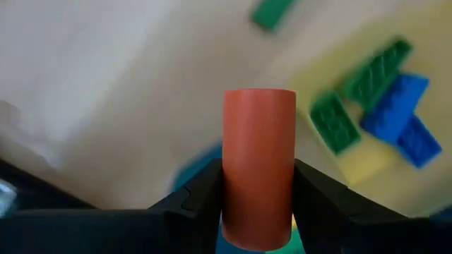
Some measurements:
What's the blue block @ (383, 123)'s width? The blue block @ (383, 123): about 0.03 metres.
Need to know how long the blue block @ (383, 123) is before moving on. It comes to about 0.06 metres.
